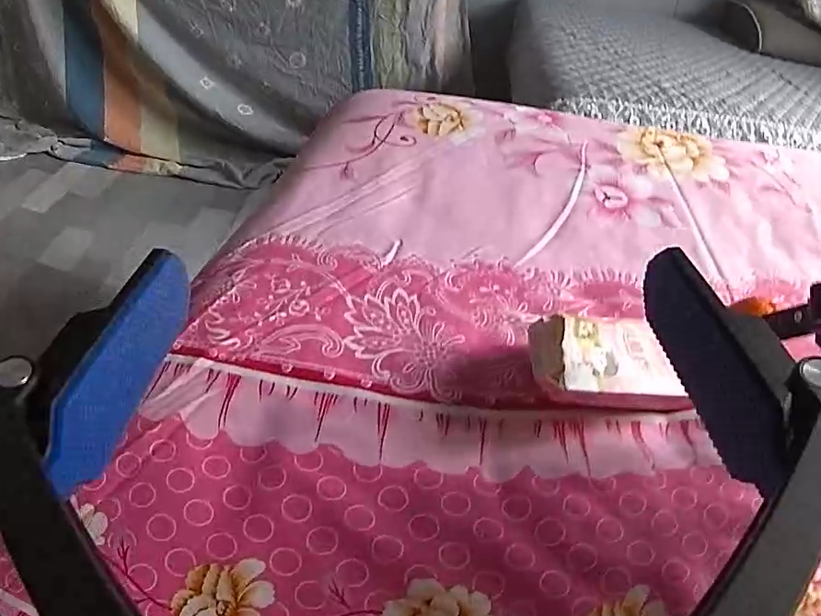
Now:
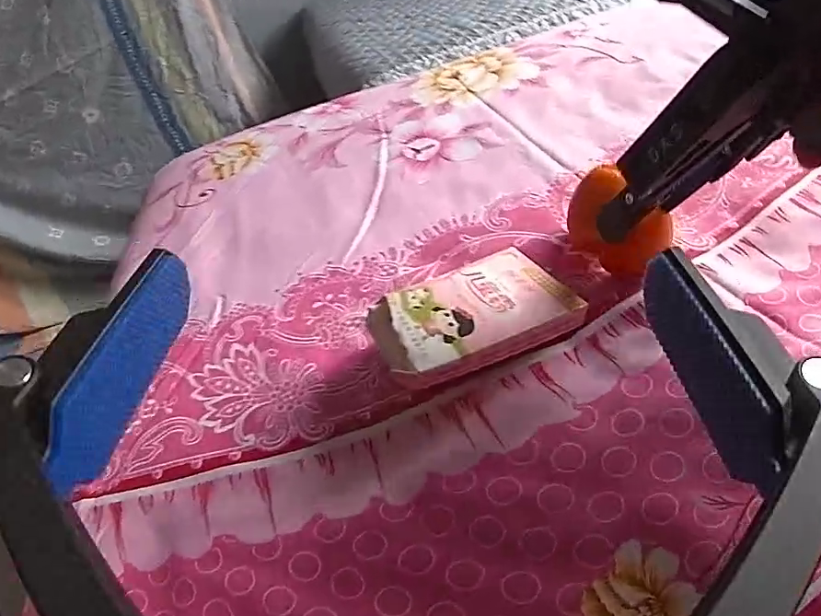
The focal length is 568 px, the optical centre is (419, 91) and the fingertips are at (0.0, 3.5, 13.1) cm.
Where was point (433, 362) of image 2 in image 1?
[578, 385]
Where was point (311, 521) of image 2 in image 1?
[413, 464]
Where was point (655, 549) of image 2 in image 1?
[656, 599]
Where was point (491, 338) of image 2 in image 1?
[623, 387]
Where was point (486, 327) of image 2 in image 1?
[624, 377]
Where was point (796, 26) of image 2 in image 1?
out of view
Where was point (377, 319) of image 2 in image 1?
[545, 330]
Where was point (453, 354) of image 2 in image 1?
[593, 387]
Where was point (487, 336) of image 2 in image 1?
[621, 384]
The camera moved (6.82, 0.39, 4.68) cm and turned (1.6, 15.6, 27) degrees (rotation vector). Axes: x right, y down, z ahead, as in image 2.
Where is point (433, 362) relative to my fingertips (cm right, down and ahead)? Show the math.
Same point in image 1: (578, 385)
Lens distortion: too large to triangulate
Depth ~ 22.7 cm
Right of the camera ~ 0.6 cm
Down from the camera ~ 11.8 cm
From the fingertips = (right, down, depth) - fingertips = (0.6, 11.8, 22.7) - (0.0, 3.5, 13.1) = (0.6, 8.3, 9.6) cm
Is that point where the fingertips would close? no
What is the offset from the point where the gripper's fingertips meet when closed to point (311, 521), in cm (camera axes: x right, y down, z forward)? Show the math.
Same point in image 1: (413, 464)
Lens distortion: too large to triangulate
Depth ~ 18.8 cm
Right of the camera ~ -4.6 cm
Down from the camera ~ 18.4 cm
From the fingertips = (right, down, depth) - fingertips = (-4.6, 18.4, 18.8) - (0.0, 3.5, 13.1) = (-4.6, 14.9, 5.7) cm
Is that point where the fingertips would close? no
